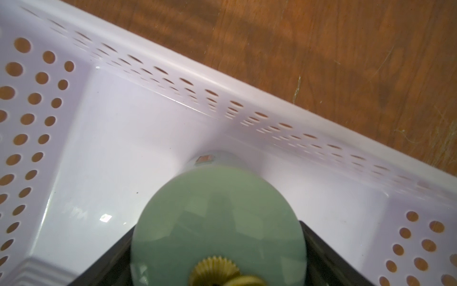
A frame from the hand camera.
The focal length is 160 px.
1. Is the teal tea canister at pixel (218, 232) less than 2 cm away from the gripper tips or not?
Nope.
